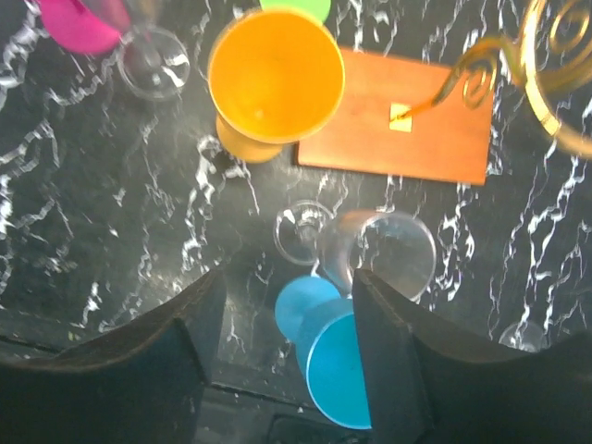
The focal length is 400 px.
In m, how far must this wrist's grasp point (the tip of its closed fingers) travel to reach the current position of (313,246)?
0.279

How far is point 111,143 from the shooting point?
1.255 ft

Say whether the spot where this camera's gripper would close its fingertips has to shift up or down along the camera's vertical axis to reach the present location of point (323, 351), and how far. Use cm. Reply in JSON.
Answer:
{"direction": "down", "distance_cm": 7.9}

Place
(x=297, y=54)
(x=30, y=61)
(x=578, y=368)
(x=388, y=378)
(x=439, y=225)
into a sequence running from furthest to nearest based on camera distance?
(x=439, y=225) > (x=30, y=61) > (x=297, y=54) > (x=388, y=378) > (x=578, y=368)

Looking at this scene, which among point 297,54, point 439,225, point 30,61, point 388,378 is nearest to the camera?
point 388,378

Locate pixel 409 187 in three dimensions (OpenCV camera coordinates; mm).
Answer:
(126, -39, 447)

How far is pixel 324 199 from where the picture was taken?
42.8cm

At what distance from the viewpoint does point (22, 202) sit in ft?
1.212

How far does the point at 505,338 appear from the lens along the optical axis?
481mm

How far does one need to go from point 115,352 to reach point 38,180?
370mm

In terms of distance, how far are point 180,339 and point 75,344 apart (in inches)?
14.33

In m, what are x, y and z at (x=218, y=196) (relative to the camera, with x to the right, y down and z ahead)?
(-0.078, -0.026, 0.406)

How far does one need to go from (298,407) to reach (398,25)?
1.412 ft

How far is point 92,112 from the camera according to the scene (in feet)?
1.240

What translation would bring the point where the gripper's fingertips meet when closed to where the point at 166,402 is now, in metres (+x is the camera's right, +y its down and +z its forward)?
(-0.024, 0.016, -0.069)

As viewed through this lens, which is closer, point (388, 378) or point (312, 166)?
point (388, 378)

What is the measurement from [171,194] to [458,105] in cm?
31.8

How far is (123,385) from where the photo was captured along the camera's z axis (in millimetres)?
60

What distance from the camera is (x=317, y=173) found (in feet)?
1.394

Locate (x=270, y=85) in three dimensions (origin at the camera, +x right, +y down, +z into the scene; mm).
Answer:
(-21, -112, 329)

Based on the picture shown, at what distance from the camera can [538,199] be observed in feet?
1.580

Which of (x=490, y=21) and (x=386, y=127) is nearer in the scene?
(x=386, y=127)

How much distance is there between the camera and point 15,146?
366mm

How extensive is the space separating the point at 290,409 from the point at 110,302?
22.1 centimetres

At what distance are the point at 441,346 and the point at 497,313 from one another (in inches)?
18.30

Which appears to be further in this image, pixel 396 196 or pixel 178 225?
pixel 396 196

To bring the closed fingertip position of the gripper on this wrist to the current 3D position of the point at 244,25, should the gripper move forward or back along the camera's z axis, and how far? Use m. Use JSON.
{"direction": "forward", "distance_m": 0.099}
